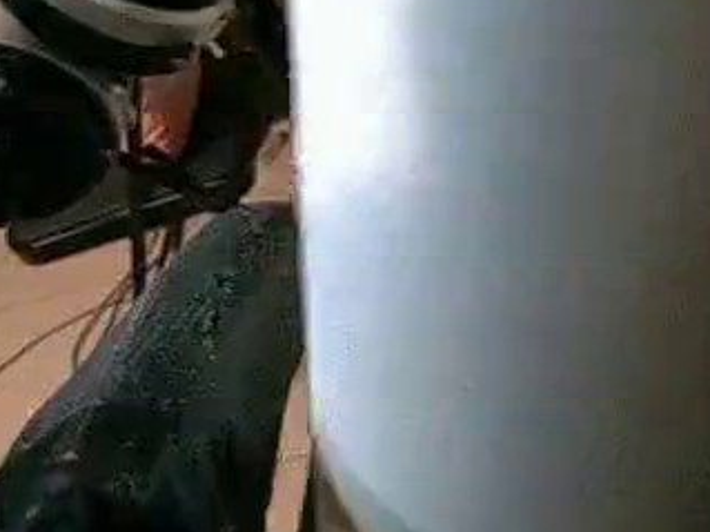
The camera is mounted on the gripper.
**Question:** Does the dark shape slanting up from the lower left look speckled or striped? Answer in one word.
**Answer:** Speckled

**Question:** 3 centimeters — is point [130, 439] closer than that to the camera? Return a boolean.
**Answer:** false

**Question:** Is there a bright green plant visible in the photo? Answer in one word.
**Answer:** No

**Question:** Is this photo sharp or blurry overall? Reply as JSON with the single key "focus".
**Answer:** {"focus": "blurry"}

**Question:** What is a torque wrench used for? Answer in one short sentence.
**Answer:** It tightens a fastener to a chosen amount of torque.

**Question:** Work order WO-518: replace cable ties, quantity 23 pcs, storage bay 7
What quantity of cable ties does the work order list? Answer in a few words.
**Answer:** 23 pcs

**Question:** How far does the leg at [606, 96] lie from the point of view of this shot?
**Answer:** About 4.6 centimeters.

